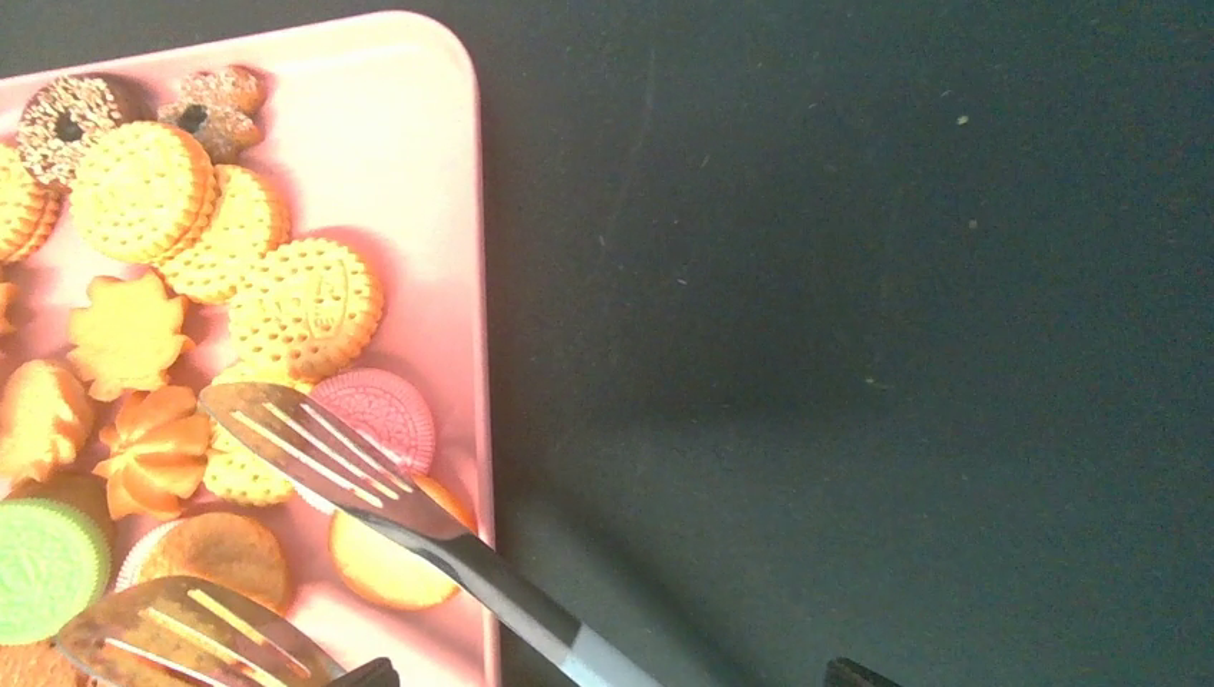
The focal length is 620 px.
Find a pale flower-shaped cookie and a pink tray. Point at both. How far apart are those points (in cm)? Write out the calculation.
Pale flower-shaped cookie: pixel (158, 435), depth ≈ 18.8 cm
Pink tray: pixel (368, 153), depth ≈ 21.1 cm
Offset in the image plane ≈ 10.9 cm
Depth offset = 21.1 − 18.8 = 2.3 cm
Straight-line distance = √(offset in the image plane² + depth offset²) = √(10.9² + 2.3²) = 11.1 cm
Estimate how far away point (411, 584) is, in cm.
17.4
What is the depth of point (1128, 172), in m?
0.176
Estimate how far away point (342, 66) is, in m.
0.219
